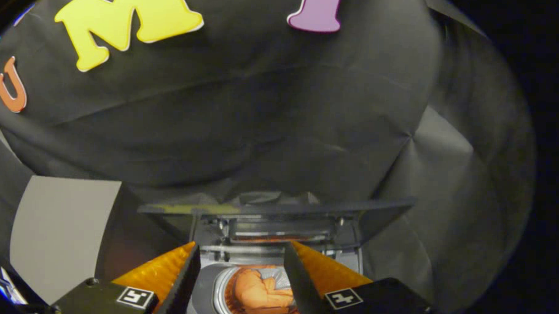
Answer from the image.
[request] Distance from the point at (265, 133) to the lid seen at (278, 218)?
[reply] 0.503 m
[request] Distance from the point at (109, 229) to the point at (335, 182)?
[reply] 0.795 m
[request] Distance from the point at (171, 49) to the point at (324, 209)?
[reply] 0.427 m
[request] Distance from the point at (96, 174) to the point at (191, 142)?
[reply] 0.553 m
[request] Guess how far the lid seen at (278, 218) is from the lens.
[reply] 0.190 m
[request] Which is further off, the point at (96, 174) or the point at (109, 229)?
[reply] the point at (96, 174)
